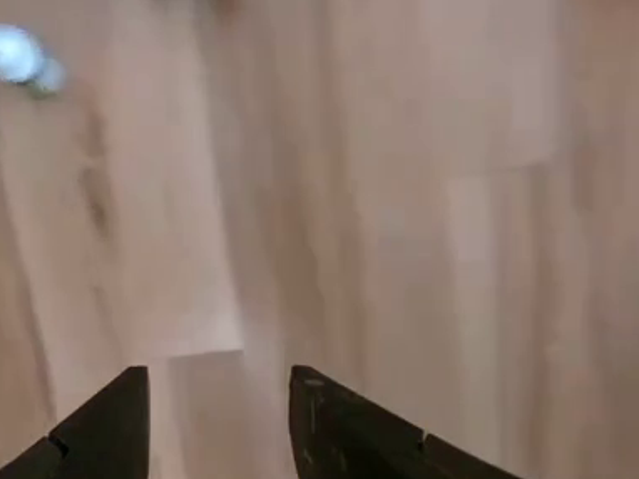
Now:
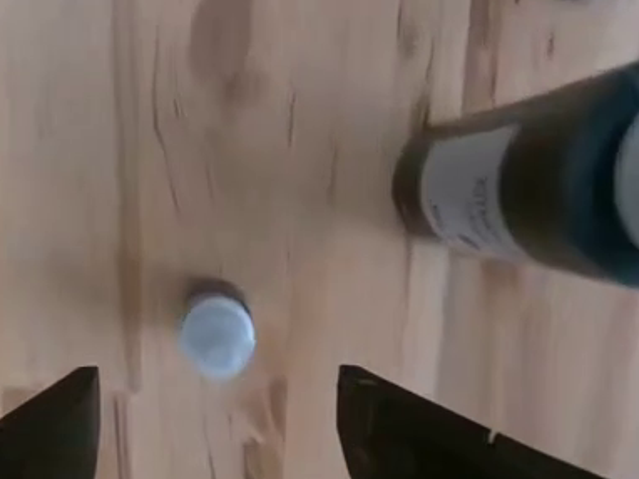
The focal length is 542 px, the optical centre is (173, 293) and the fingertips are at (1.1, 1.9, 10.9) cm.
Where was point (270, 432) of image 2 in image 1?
[99, 160]
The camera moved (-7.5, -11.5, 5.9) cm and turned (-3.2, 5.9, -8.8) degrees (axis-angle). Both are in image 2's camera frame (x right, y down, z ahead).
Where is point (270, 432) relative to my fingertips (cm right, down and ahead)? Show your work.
Match in image 1: (99, 160)
Lens distortion: small
Corrected for the turn = (99, 160) rotated by (3.2, -5.9, 8.8) degrees = (64, 110)
Disparity in y = 110 - 432 = -322 px
Pixels from centre = 110 - 293 = -183 px
Depth = (focal length * move down - pixels from centre * move ahead) / disparity = (542 * (-11.5) - (-183) * 5.9) / (-322) = (-6233 - (-1079.7)) / (-322) = -5153.3 / (-322) = 16.0 cm
Right of the camera = (x - centre x) * depth / focal length = (270 - 173) * 16.0 / 542 = 2.9 cm
Down from the camera = (y - centre y) * depth / focal length = (432 - 293) * 16.0 / 542 = 4.1 cm
Offset = (right, down, depth) - fingertips = (2.9, 4.1, 16.0) - (1.1, 1.9, 10.9) = (1.8, 2.2, 5.1) cm
Between the fingers? no
